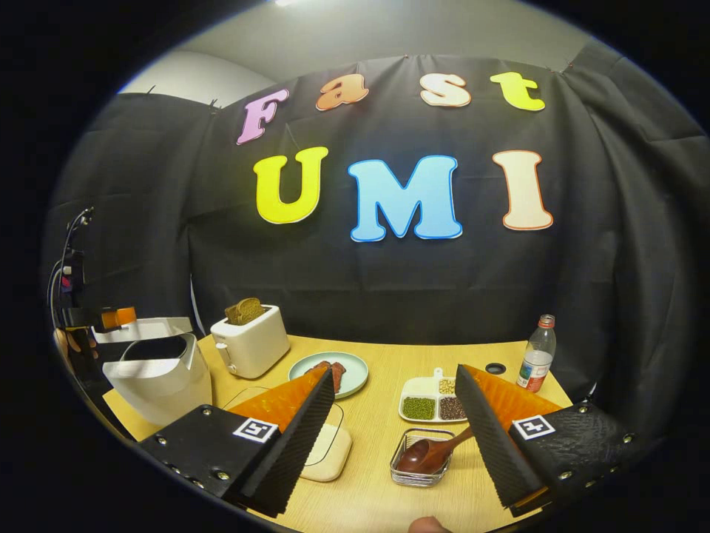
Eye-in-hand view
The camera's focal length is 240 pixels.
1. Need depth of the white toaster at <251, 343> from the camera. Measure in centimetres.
52.3 cm.
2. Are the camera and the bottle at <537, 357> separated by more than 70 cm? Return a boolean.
False
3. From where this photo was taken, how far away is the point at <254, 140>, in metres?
0.822 m.
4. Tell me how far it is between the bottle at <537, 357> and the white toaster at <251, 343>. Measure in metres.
0.621 m.
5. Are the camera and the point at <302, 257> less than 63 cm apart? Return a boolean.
False
